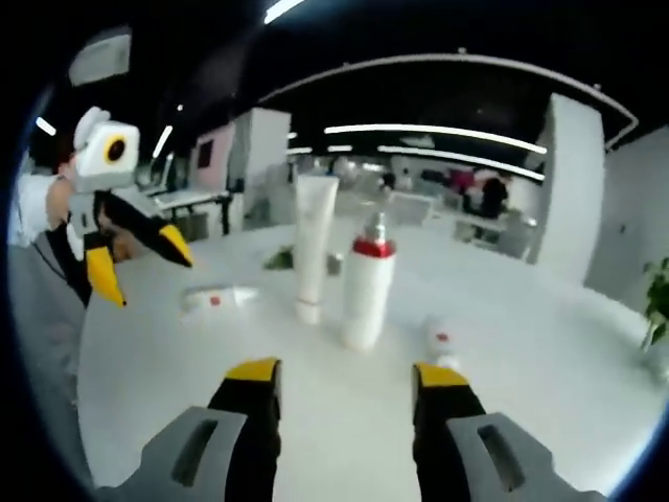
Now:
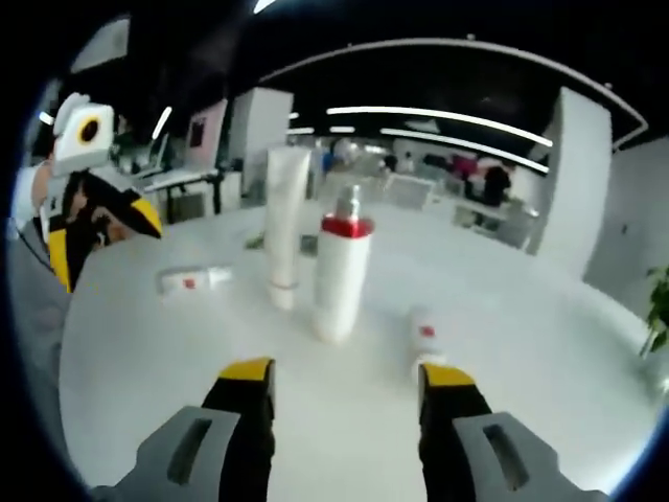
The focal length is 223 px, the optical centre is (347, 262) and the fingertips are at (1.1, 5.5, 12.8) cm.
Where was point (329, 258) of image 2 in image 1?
[358, 277]
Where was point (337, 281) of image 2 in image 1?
[364, 298]
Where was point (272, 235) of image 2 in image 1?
[301, 256]
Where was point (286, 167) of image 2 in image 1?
[315, 194]
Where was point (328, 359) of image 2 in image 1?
[358, 367]
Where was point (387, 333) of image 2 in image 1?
[405, 341]
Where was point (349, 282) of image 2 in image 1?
[376, 298]
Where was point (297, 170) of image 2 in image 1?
[326, 197]
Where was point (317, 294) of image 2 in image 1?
[346, 309]
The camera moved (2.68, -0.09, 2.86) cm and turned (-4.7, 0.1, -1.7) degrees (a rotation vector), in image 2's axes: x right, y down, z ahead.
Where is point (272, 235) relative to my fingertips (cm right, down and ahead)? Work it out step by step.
Same point in image 1: (301, 256)
Lens distortion: too large to triangulate
Depth by eye ~ 23.1 cm
Right of the camera ~ -8.2 cm
Down from the camera ~ -2.9 cm
From the fingertips = (right, down, depth) - fingertips = (-8.2, -2.9, 23.1) - (1.1, 5.5, 12.8) = (-9.3, -8.4, 10.3) cm
Between the fingers? no
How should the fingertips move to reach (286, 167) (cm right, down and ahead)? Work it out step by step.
Same point in image 1: (315, 194)
Lens distortion: too large to triangulate
Depth by eye ~ 20.3 cm
Right of the camera ~ -6.1 cm
Down from the camera ~ -9.5 cm
From the fingertips = (right, down, depth) - fingertips = (-6.1, -9.5, 20.3) - (1.1, 5.5, 12.8) = (-7.2, -15.0, 7.5) cm
Between the fingers? no
